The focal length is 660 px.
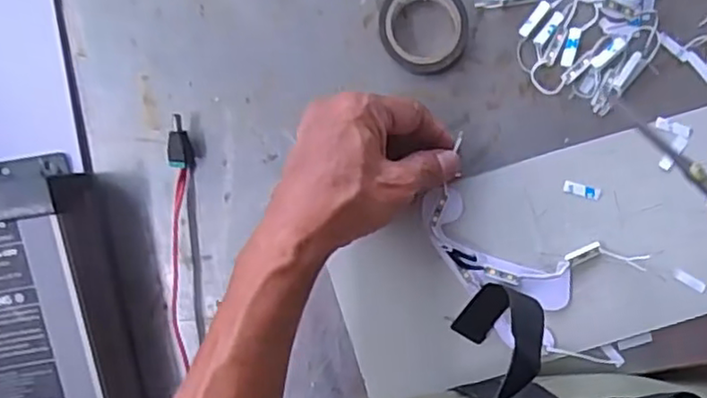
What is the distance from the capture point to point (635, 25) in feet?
1.393

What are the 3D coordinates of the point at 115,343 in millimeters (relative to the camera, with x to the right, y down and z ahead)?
(-152, 96, 460)

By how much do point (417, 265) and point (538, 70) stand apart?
15.5cm

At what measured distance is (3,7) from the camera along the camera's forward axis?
48.6cm

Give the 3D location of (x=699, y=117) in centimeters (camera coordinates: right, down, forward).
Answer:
(23.6, -5.7, 42.1)

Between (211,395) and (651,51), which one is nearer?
(211,395)

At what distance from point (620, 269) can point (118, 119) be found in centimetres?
35.2

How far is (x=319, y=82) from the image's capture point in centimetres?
46.1

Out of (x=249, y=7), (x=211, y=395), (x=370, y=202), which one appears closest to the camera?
(x=211, y=395)

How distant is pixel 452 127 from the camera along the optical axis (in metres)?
0.445

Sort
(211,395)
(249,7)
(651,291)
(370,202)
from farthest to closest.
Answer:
(249,7) > (651,291) > (370,202) > (211,395)

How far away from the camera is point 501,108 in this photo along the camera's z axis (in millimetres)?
444

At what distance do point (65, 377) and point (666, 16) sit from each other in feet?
1.485

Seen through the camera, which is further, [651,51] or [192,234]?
[192,234]

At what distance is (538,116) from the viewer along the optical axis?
439 mm

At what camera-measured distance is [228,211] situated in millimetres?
475

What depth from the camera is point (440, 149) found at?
42.3 centimetres

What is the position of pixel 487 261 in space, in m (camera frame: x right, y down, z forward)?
(0.092, 0.042, 0.439)

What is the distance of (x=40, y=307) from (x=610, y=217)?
367mm

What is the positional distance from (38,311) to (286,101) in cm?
20.1

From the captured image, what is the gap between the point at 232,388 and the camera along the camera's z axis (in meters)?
0.325

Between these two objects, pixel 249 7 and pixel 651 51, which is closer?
pixel 651 51

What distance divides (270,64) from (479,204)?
168mm
